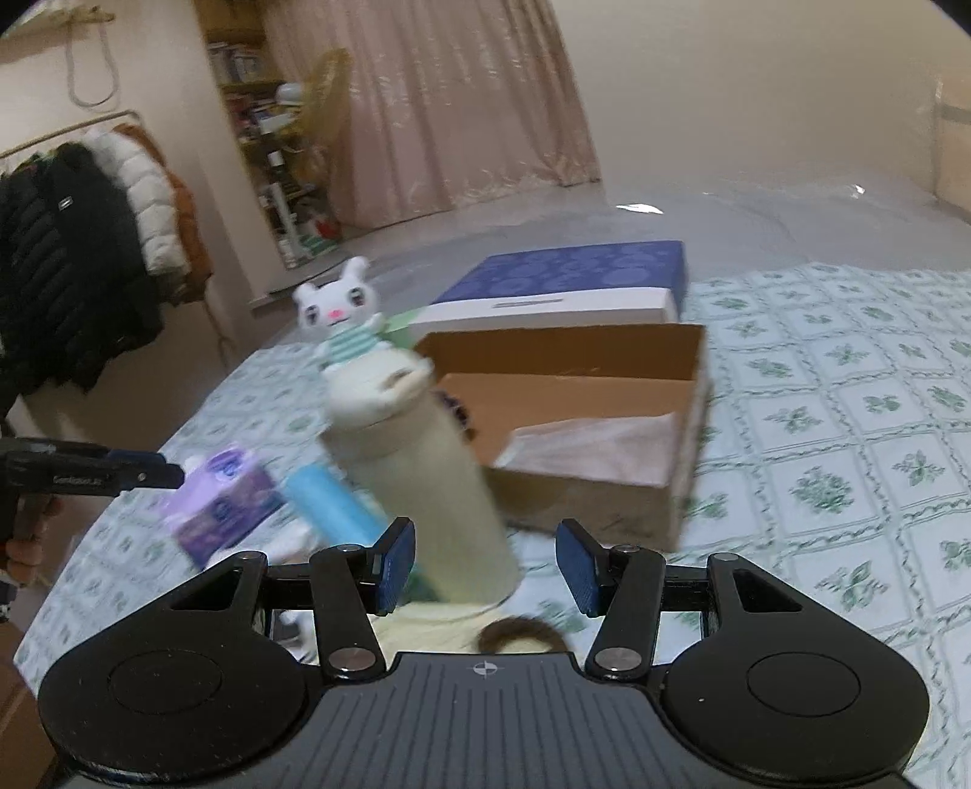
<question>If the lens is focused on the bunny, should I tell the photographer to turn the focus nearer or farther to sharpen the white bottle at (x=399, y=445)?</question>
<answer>Nearer</answer>
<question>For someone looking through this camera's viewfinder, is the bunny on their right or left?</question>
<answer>Left</answer>
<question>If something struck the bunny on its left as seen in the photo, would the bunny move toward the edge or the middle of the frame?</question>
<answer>The middle</answer>
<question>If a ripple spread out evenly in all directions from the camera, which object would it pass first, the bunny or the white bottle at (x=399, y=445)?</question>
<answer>The white bottle</answer>
